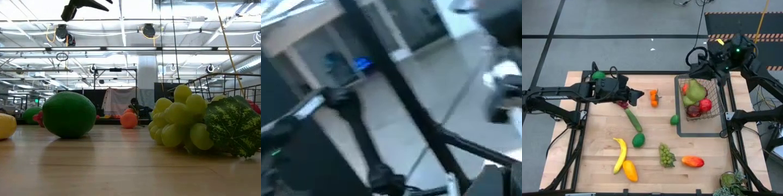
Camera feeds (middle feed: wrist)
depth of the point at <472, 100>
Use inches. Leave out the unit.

154.9

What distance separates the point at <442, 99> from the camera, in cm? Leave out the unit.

443.8

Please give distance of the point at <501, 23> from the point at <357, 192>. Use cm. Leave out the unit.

256.8

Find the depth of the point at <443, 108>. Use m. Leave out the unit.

4.124

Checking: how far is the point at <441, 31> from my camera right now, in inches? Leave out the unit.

234.3

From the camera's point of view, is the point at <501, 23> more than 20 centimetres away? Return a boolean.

True

